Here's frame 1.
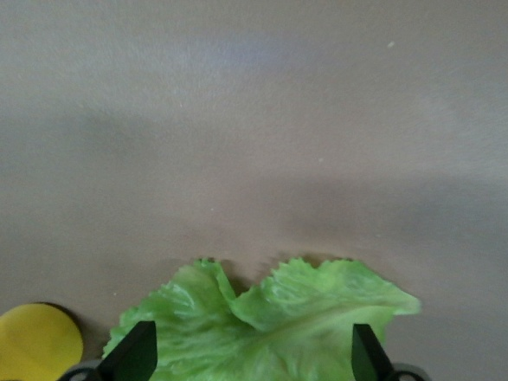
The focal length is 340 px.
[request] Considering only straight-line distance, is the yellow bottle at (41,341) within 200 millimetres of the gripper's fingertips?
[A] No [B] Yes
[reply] B
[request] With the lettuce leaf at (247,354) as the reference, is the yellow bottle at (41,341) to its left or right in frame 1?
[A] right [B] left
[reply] B
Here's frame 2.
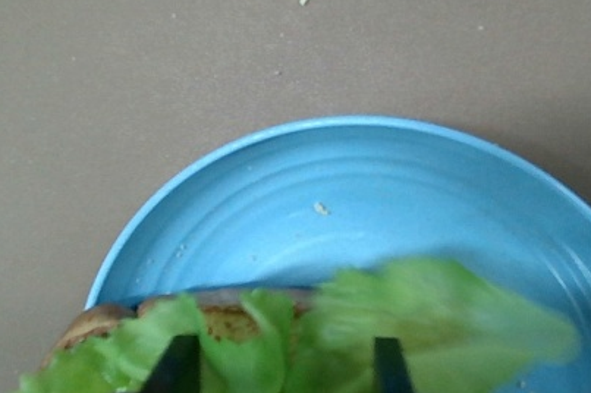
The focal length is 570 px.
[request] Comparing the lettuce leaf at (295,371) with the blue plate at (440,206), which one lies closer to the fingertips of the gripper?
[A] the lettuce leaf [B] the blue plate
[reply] A
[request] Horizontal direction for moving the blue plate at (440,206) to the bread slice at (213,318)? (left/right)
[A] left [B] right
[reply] A
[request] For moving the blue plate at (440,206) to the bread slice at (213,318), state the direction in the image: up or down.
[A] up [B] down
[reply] B
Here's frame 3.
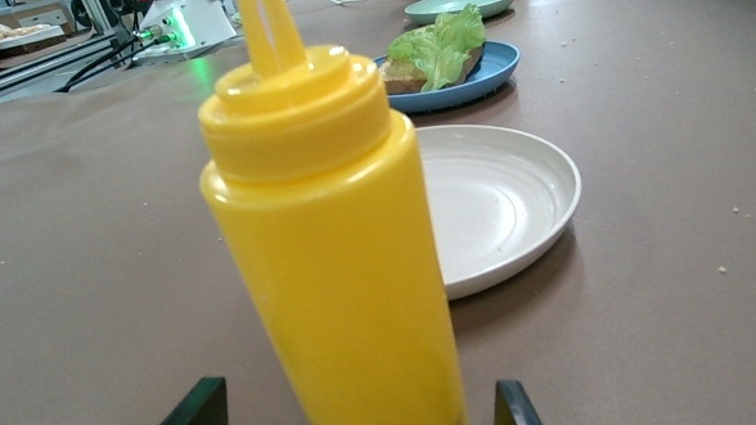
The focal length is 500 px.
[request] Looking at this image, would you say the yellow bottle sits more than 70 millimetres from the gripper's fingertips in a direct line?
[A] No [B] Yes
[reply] B
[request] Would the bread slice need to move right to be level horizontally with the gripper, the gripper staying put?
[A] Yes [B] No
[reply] B
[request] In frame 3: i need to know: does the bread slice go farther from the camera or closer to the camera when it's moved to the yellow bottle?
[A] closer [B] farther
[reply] A
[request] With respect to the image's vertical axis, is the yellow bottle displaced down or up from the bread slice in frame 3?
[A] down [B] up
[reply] A
